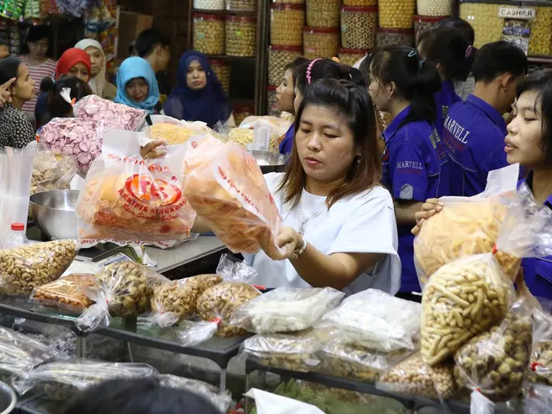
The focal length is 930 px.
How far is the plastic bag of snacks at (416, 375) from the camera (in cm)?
176.4
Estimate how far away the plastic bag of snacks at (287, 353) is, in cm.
187.7
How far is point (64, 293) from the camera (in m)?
2.244
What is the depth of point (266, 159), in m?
4.352
